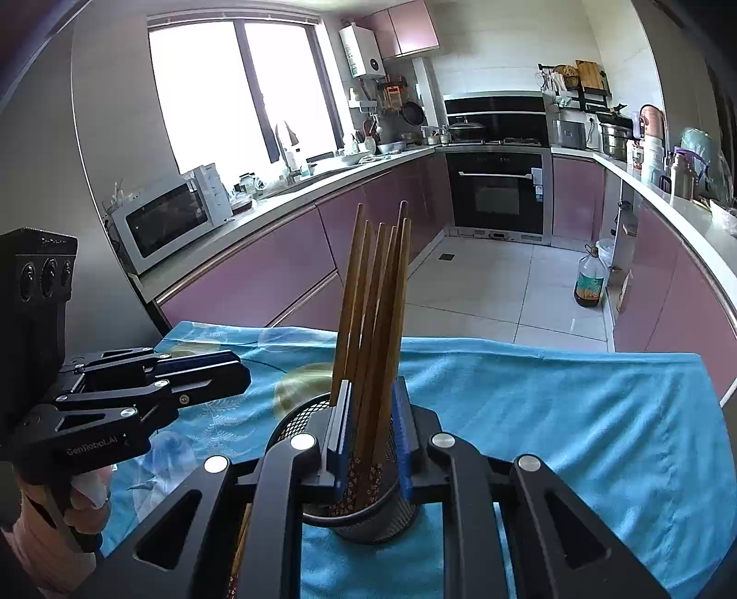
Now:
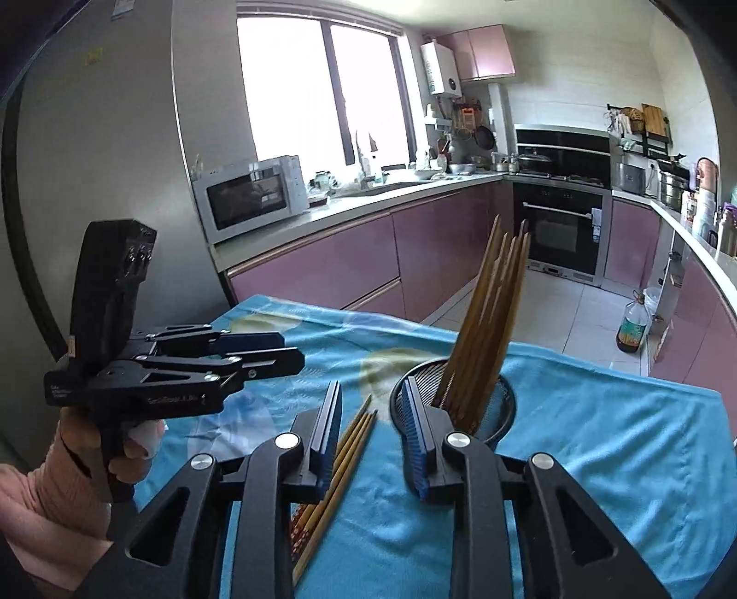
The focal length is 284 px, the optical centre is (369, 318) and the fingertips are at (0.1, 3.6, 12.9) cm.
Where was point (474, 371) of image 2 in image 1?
[362, 401]
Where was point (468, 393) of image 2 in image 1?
[359, 430]
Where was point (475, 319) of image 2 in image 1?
[355, 332]
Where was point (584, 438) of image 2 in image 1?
[536, 446]
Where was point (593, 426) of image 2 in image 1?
[546, 429]
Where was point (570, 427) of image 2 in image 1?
[517, 435]
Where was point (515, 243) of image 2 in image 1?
[394, 233]
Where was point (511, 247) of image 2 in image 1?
[390, 238]
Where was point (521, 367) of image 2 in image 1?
[452, 367]
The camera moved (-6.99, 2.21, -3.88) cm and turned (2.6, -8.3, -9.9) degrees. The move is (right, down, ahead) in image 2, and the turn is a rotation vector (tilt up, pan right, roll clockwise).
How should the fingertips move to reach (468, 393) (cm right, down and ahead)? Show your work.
In image 1: (359, 430)
Lens distortion: too large to triangulate
Depth ≈ 19.7 cm
Right of the camera ≈ 7.3 cm
Down from the camera ≈ 5.5 cm
Offset = (right, down, depth) - fingertips = (7.3, 5.5, 19.7) - (0.1, 3.6, 12.9) = (7.2, 1.9, 6.8) cm
Between the fingers? no
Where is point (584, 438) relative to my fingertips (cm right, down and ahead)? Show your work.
In image 1: (536, 446)
Lens distortion: too large to triangulate
Depth ≈ 20.7 cm
Right of the camera ≈ 21.9 cm
Down from the camera ≈ 12.2 cm
Offset = (right, down, depth) - fingertips = (21.9, 12.2, 20.7) - (0.1, 3.6, 12.9) = (21.8, 8.6, 7.8) cm
Between the fingers? no
